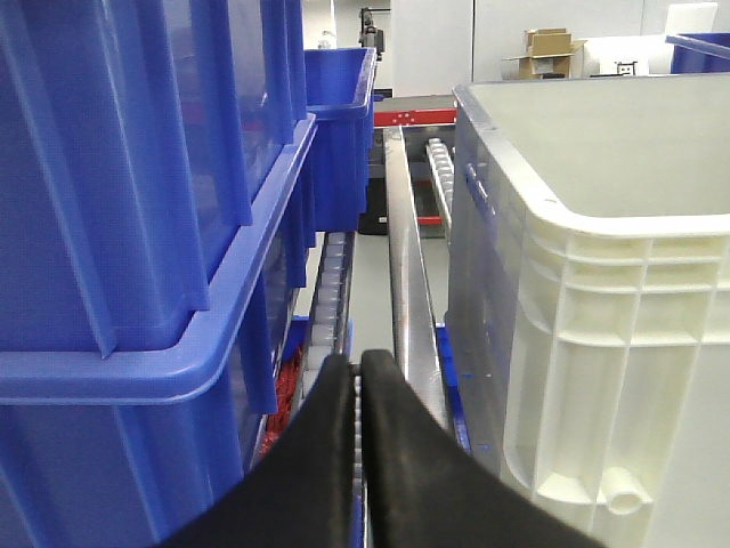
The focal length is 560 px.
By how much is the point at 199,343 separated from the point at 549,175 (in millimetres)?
361

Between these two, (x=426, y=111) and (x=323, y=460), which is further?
(x=426, y=111)

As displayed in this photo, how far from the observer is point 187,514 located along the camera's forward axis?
0.954 feet

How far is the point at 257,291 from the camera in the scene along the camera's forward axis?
37.2 cm

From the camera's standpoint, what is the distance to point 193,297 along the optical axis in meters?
0.267

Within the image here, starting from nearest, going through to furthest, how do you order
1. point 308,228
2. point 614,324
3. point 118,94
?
1. point 118,94
2. point 614,324
3. point 308,228

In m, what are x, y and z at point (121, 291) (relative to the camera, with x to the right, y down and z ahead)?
(-0.095, 0.017, 0.234)

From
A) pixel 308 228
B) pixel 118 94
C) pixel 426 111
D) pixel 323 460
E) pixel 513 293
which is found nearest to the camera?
pixel 323 460

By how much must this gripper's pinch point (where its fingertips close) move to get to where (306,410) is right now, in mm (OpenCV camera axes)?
(-8, -4, -28)

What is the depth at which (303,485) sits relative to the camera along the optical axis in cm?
7.2

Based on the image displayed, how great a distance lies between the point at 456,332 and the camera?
0.484 metres

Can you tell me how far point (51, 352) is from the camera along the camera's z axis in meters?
0.247

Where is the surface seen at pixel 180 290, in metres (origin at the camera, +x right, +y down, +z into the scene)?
(-0.078, 0.019, 0.260)

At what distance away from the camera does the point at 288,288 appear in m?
0.557

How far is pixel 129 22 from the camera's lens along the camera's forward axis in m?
0.204

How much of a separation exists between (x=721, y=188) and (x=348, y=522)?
533 millimetres

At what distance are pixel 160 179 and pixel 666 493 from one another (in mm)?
274

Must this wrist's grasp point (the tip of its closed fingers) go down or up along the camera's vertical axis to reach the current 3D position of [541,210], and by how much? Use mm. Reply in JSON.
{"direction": "up", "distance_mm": 46}

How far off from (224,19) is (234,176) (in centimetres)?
8.9

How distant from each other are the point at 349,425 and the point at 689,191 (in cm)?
50.3

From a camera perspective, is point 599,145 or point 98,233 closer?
point 98,233

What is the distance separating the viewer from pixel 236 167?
1.117 feet

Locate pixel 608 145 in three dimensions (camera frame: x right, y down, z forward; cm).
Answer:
(22.0, -8.9, 48.4)

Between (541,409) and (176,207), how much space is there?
18.8cm

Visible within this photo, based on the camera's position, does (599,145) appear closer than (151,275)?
No

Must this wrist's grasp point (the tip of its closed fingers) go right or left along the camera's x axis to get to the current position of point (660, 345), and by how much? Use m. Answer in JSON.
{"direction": "right", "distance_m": 0.127}

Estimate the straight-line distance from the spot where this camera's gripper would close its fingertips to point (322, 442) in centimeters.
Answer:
3.8
